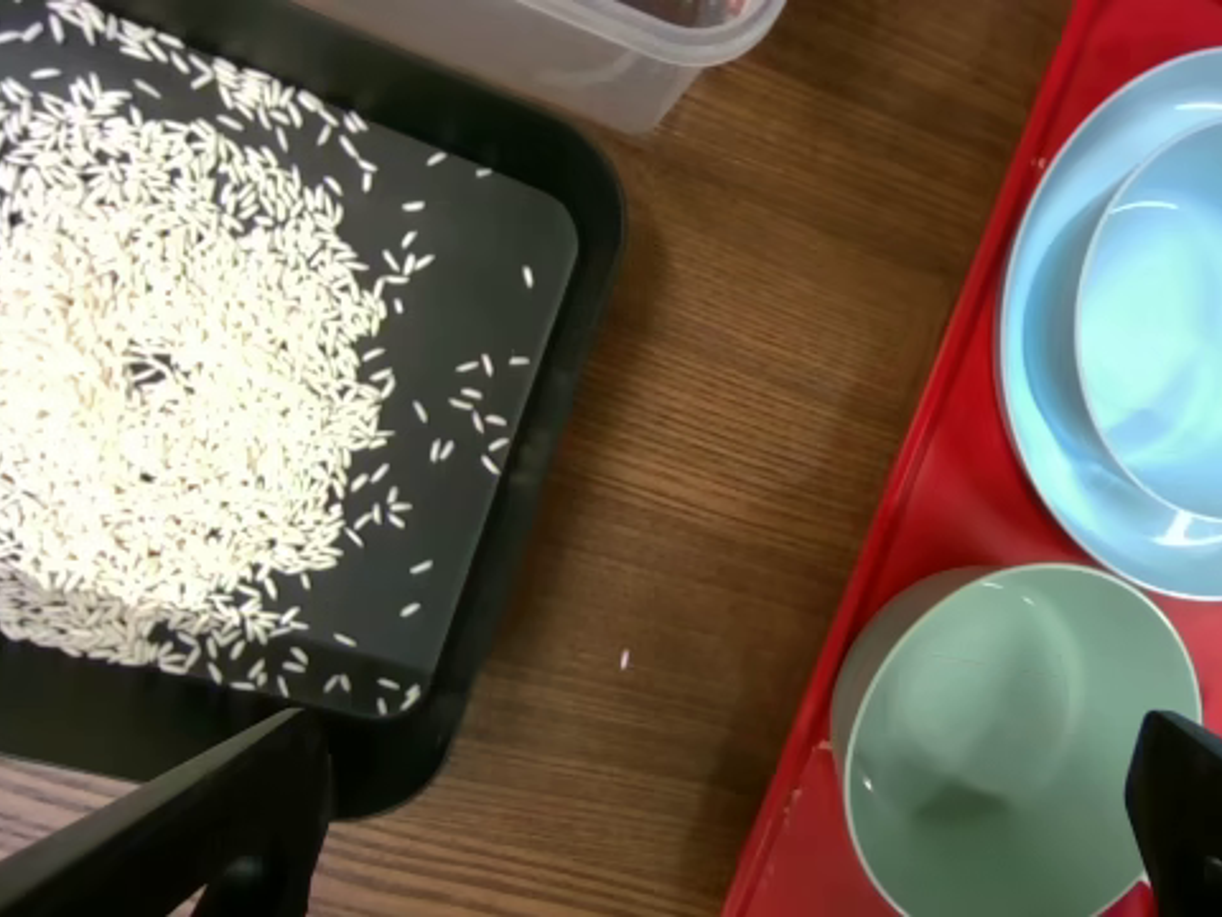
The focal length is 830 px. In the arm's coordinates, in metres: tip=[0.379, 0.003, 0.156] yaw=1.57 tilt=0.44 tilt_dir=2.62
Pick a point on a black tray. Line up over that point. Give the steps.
Black tray: pixel (100, 717)
Spot straight below the gripper: (612, 526)
Offset right in the image ≈ -0.134 m
Offset up in the image ≈ -0.043 m
Image right, in the arm's axes = (cos(yaw), sin(yaw)) = (cos(1.57), sin(1.57)) = (0.001, 1.000)
Image up, in the arm's axes = (-sin(yaw), cos(yaw)) = (-1.000, 0.001)
Move = offset right * image right + offset up * image up = -0.134 * (0.001, 1.000) + (-0.043) * (-1.000, 0.001) = (0.043, -0.134) m
Target = tip + move = (0.379, 0.003) + (0.043, -0.134) = (0.422, -0.131) m
Distance to move = sqrt(0.043^2 + (-0.134)^2) = 0.141 m
Lined up already (within 0.02 m)? 0.141 >= 0.02, so no
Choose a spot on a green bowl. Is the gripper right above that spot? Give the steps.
Green bowl: pixel (1009, 666)
Spot straight below the gripper: (612, 526)
Offset right in the image ≈ 0.137 m
Offset up in the image ≈ -0.052 m
Image right, in the arm's axes = (cos(yaw), sin(yaw)) = (cos(1.57), sin(1.57)) = (0.001, 1.000)
Image up, in the arm's axes = (-sin(yaw), cos(yaw)) = (-1.000, 0.001)
Move = offset right * image right + offset up * image up = 0.137 * (0.001, 1.000) + (-0.052) * (-1.000, 0.001) = (0.052, 0.137) m
Target = tip + move = (0.379, 0.003) + (0.052, 0.137) = (0.431, 0.140) m
Distance to move = sqrt(0.052^2 + 0.137^2) = 0.147 m
Lined up (within 0.02 m)? 0.147 >= 0.02, so no
